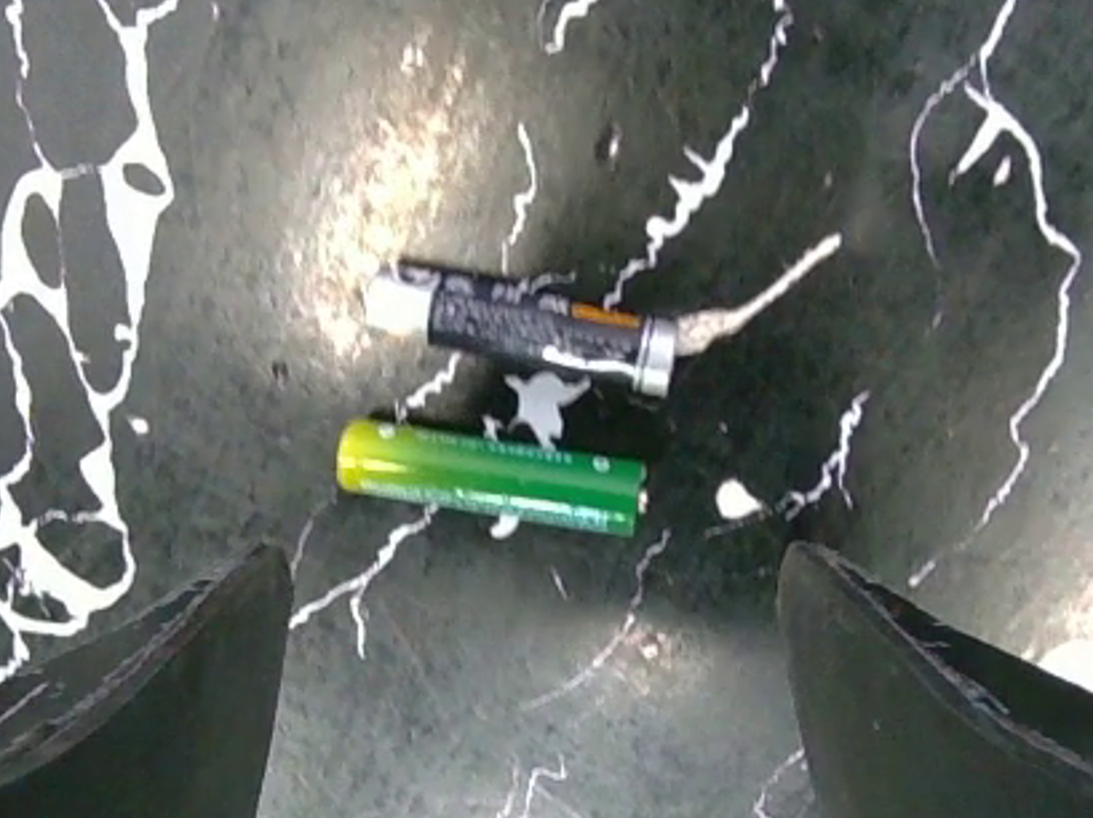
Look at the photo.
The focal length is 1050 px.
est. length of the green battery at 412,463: 1.7 in
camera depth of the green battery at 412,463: 5.8 in
